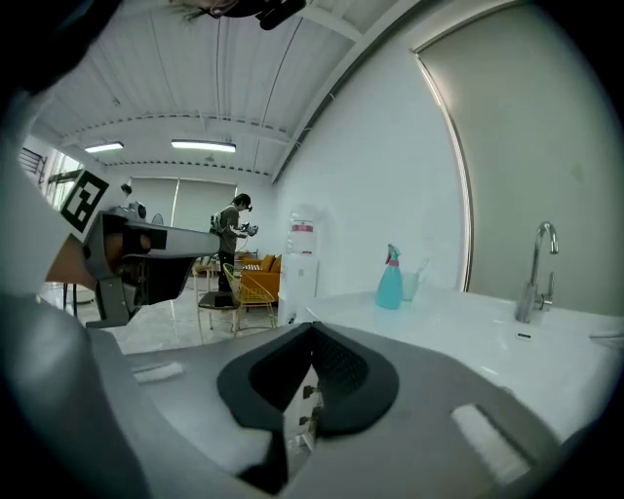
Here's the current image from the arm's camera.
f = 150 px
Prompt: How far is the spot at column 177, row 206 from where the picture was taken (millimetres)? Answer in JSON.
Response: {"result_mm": 3148}

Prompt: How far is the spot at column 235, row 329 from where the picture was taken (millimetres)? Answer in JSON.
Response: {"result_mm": 1067}

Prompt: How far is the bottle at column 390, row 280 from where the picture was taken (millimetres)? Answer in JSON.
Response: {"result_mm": 423}

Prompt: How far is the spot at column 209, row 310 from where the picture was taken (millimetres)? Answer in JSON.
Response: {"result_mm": 989}

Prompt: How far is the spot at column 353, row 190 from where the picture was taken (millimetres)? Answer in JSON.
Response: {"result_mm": 999}

